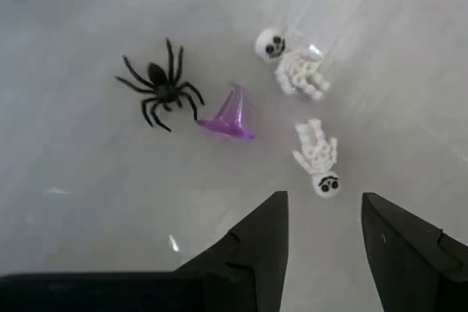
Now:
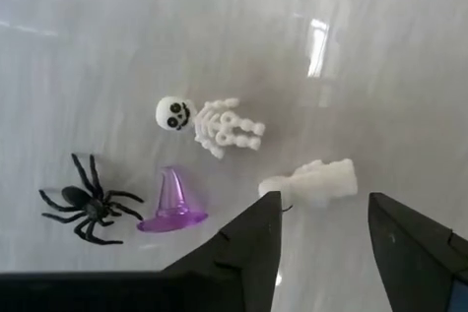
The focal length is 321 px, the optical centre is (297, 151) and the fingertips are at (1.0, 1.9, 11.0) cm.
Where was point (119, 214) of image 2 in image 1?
[181, 105]
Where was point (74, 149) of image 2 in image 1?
[172, 36]
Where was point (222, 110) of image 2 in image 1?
[306, 59]
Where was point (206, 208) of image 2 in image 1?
[255, 131]
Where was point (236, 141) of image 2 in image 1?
[307, 87]
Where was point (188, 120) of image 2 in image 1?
[281, 53]
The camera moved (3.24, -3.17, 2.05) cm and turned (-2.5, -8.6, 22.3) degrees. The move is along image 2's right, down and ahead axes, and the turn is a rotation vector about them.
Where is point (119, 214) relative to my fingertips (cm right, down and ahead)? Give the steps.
Match in image 1: (181, 105)
Lens distortion: small
Without the rotation = (181, 105) rotated by (2.5, 8.6, -22.3) degrees = (221, 130)
Shift in x = 221 - 119 = 102 px
Pixels from centre = 221 - 297 = -76 px
Depth = (focal length * move right - pixels from centre * move ahead) / shift = (321 * 3.24 - (-76) * 2.05) / 102 = (1040.04 - (-155.8)) / 102 = 1195.84 / 102 = 11.7 cm
Right of the camera = (x - centre x) * depth / focal length = (119 - 297) * 11.7 / 321 = -6.5 cm
Down from the camera = (y - centre y) * depth / focal length = (214 - 151) * 11.7 / 321 = 2.3 cm
Offset = (right, down, depth) - fingertips = (-6.5, 2.3, 11.7) - (1.0, 1.9, 11.0) = (-7.5, 0.4, 0.7) cm
Between the fingers? no
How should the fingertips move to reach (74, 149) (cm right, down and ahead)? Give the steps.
Match in image 1: (172, 36)
Lens distortion: small
Without the rotation = (172, 36) rotated by (2.5, 8.6, -22.3) degrees = (188, 72)
Shift in x = 188 - 74 = 114 px
Pixels from centre = 188 - 297 = -109 px
Depth = (focal length * move right - pixels from centre * move ahead) / shift = (321 * 3.24 - (-109) * 2.05) / 114 = (1040.04 - (-223.45)) / 114 = 1263.49 / 114 = 11.1 cm
Right of the camera = (x - centre x) * depth / focal length = (74 - 297) * 11.1 / 321 = -7.7 cm
Down from the camera = (y - centre y) * depth / focal length = (149 - 151) * 11.1 / 321 = -0.1 cm
Offset = (right, down, depth) - fingertips = (-7.7, -0.1, 11.1) - (1.0, 1.9, 11.0) = (-8.7, -2.0, 0.1) cm
Between the fingers? no
